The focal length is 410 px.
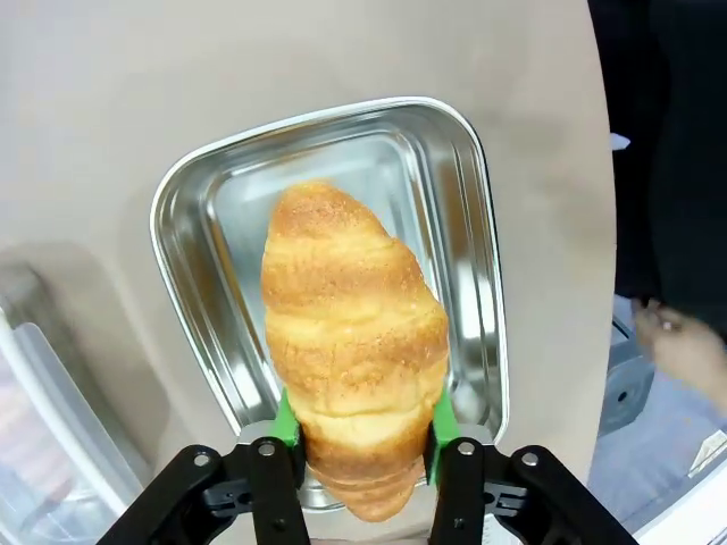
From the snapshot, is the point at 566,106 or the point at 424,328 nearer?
the point at 424,328

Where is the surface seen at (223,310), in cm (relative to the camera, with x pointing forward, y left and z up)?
(18.0, 6.5, -1.4)

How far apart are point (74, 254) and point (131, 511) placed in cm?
15.8

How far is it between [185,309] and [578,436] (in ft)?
1.041

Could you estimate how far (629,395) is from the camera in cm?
100.1

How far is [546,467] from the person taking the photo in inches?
3.56

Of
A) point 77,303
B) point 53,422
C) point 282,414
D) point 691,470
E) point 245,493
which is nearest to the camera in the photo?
point 245,493

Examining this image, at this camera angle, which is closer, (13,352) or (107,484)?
(13,352)

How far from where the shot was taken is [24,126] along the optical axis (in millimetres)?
149

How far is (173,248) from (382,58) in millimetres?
129

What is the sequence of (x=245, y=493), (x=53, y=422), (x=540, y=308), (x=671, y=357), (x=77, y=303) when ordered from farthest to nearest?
(x=671, y=357), (x=540, y=308), (x=77, y=303), (x=53, y=422), (x=245, y=493)

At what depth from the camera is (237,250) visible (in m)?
0.193

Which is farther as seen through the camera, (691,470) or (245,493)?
(691,470)

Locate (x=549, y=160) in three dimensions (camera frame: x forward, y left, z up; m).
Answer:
(0.212, -0.105, 0.068)

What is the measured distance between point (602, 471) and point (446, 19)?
2.279 metres

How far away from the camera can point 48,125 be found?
153 mm

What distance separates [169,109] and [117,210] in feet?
0.183

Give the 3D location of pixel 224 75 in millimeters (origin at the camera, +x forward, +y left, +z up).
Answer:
(167, 65, 95)

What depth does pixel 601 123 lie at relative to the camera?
21.0 cm

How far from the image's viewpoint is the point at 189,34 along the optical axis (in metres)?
0.156

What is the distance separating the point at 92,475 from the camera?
0.152 metres

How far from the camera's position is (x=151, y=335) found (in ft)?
0.657
